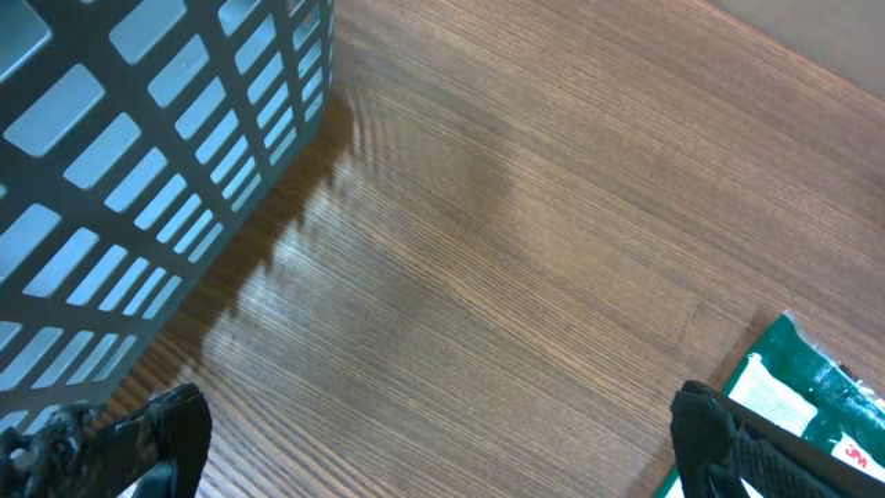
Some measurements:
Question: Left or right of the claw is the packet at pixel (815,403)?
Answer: right

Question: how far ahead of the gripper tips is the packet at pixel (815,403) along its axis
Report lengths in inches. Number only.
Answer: 6

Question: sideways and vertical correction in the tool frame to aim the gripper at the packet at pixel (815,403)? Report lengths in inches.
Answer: 10 right and 6 down

